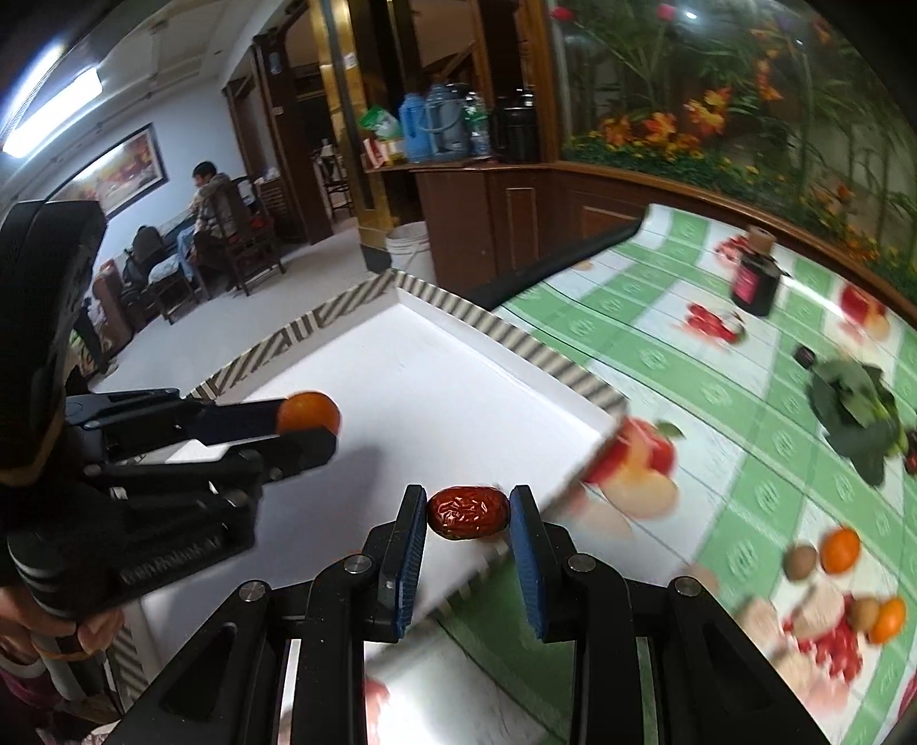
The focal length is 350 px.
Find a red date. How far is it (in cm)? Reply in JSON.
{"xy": [467, 512], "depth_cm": 11.0}
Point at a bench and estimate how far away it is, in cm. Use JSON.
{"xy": [717, 396], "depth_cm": 21.1}
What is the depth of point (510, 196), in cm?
115.4
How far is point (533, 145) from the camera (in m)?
1.01
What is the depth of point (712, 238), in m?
0.35
